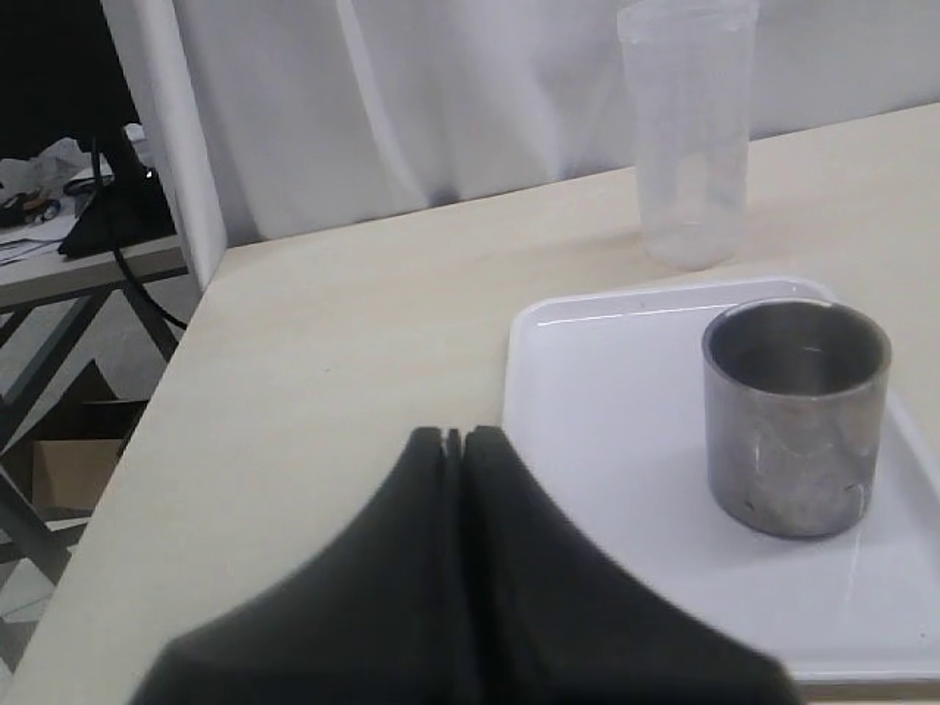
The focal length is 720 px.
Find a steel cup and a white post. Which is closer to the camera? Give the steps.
Steel cup: pixel (796, 417), depth ≈ 27.5 cm
White post: pixel (171, 131), depth ≈ 59.6 cm
Comparison: 27.5 < 59.6
Closer to the camera: steel cup
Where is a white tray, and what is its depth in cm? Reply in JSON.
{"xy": [601, 395], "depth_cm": 40.9}
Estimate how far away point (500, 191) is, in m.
0.674
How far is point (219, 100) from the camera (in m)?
0.620
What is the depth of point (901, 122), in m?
0.636
